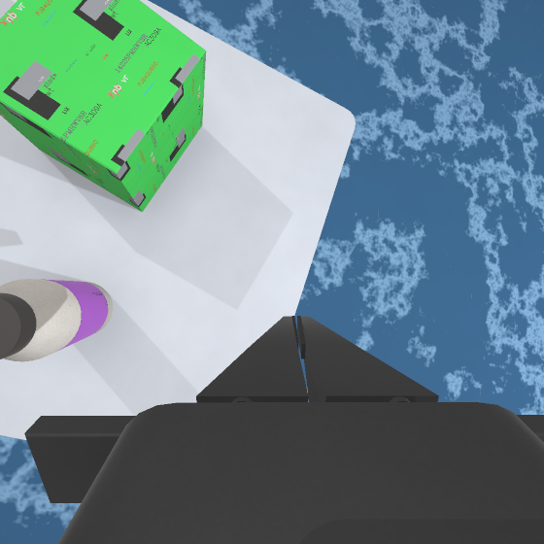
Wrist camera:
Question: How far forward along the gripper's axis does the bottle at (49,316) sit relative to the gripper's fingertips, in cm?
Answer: 1

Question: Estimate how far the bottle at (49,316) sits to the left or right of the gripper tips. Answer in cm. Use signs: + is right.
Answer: -12

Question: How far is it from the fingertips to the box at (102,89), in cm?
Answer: 17

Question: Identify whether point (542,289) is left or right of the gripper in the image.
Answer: right

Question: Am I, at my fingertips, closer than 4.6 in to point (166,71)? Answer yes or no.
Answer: No.

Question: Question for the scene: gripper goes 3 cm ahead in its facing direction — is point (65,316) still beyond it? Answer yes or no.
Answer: No.

